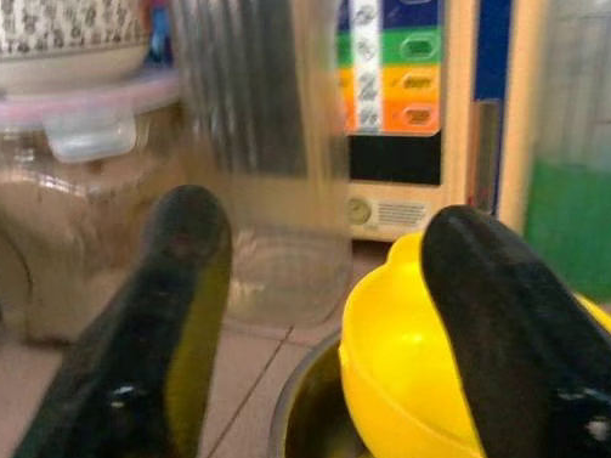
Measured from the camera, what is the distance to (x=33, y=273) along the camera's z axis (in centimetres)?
25.0

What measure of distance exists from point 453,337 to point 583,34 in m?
0.213

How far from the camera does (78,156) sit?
0.717 feet

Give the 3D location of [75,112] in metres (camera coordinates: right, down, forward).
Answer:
(-0.104, -0.053, 0.216)

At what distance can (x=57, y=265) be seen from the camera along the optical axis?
242mm

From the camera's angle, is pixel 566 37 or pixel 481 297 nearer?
pixel 481 297

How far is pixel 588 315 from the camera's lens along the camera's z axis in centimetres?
6.8

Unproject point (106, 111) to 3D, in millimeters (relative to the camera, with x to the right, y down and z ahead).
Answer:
(-92, -55, 222)

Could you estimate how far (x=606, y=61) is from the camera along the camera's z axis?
0.232m

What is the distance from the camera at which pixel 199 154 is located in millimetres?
259

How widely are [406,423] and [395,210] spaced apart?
0.181 m

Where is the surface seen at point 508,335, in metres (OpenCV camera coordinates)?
(0.029, 0.015, 0.070)

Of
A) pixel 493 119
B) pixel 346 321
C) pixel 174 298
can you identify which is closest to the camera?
pixel 174 298

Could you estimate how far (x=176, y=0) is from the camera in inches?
8.80

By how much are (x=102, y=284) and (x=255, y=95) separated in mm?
123

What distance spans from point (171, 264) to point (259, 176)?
0.654 feet

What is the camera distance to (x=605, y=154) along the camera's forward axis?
250mm

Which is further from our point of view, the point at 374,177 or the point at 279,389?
the point at 374,177

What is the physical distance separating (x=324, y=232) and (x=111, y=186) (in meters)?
0.129

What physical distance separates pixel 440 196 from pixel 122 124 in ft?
0.605

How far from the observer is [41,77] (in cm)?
21.1

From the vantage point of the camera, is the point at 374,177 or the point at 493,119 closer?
the point at 493,119

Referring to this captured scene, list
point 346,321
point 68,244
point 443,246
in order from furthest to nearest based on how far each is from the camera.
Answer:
point 68,244, point 346,321, point 443,246
